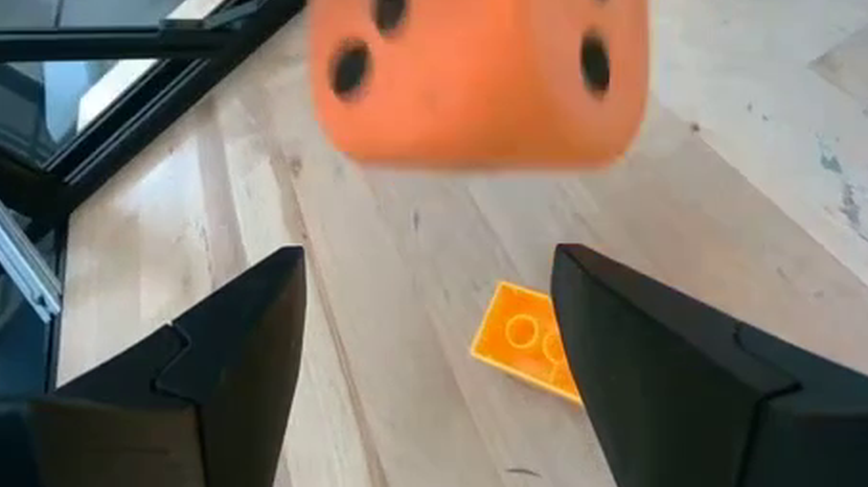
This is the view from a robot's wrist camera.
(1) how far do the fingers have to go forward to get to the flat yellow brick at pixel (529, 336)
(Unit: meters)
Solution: About 0.10 m.
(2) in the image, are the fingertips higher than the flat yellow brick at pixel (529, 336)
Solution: Yes.
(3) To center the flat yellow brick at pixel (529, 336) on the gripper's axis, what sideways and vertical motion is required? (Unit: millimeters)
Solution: Right: 53 mm, down: 90 mm.
